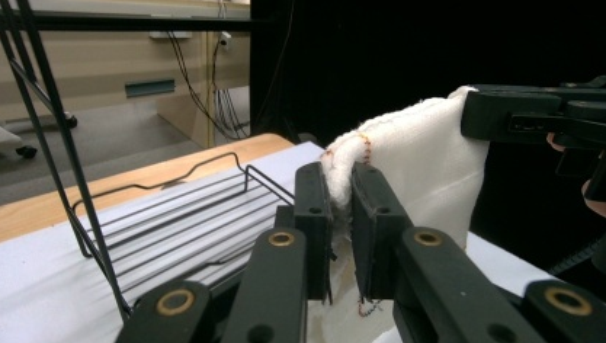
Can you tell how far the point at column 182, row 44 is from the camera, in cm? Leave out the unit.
139

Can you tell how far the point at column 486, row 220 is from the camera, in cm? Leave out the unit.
103

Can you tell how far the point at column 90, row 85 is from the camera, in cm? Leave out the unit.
122

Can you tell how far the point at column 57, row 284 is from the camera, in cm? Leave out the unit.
28

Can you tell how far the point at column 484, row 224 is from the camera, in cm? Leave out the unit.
103

